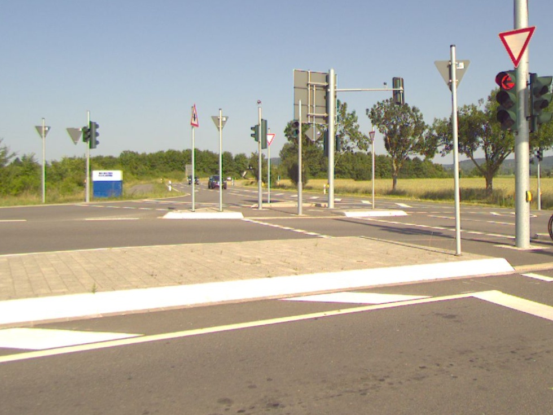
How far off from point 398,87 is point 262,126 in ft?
26.7

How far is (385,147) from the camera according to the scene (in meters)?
60.5

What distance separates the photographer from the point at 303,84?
2477cm

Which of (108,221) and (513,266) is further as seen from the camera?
(108,221)

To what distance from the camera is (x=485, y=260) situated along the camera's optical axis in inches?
322

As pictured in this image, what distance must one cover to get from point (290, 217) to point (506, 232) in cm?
657

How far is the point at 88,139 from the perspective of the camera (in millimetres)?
25289

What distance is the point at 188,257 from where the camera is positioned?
314 inches

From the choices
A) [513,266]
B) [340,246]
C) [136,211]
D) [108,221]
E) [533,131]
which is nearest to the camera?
[513,266]

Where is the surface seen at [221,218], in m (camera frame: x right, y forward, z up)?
(-1.53, 15.95, -0.28)

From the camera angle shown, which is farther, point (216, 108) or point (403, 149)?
point (403, 149)

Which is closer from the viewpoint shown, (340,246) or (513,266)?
(513,266)

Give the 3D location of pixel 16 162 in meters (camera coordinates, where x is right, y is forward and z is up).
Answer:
(-19.07, 42.30, 3.23)

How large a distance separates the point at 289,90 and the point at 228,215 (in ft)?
30.7

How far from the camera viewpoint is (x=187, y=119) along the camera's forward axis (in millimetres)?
17587

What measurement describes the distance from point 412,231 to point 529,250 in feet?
11.8

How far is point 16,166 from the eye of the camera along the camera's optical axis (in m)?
41.5

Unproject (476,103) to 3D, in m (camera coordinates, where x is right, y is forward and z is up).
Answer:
(16.99, 45.58, 8.45)

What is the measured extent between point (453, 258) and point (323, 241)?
2492mm

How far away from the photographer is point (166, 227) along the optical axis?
1348cm

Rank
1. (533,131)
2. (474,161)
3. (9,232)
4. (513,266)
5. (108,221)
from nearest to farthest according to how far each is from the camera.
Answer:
1. (513,266)
2. (9,232)
3. (108,221)
4. (533,131)
5. (474,161)

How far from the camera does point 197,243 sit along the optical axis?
9.78 metres

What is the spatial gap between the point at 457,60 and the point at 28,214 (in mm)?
11882
